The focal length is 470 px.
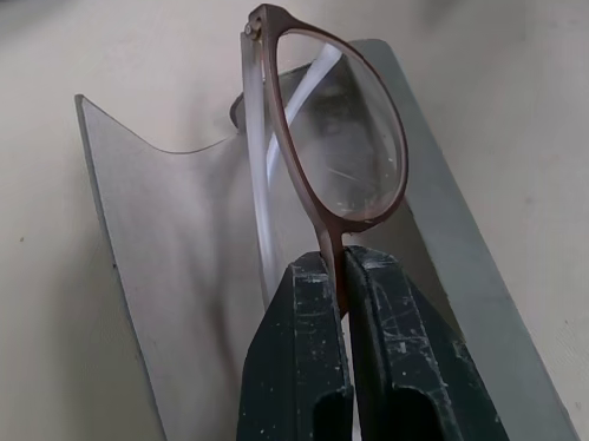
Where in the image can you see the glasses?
(347,158)

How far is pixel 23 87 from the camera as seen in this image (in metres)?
0.193

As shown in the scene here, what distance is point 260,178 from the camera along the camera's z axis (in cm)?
12.9

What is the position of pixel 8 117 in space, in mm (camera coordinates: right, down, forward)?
(-118, -43, 189)

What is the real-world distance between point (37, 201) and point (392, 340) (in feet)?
0.521

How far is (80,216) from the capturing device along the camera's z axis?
0.173 metres

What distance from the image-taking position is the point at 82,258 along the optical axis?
0.550ft

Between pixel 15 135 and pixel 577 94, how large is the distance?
0.218 metres

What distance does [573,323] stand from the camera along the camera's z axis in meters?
0.147

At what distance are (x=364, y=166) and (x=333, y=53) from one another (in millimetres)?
38

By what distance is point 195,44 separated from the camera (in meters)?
0.191

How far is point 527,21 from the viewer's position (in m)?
0.180

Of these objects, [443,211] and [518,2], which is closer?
[443,211]

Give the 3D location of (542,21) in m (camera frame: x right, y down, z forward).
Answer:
(0.097, -0.078, 0.179)

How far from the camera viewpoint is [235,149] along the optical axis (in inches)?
6.86

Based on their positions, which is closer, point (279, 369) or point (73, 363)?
point (279, 369)

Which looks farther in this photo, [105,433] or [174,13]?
[174,13]
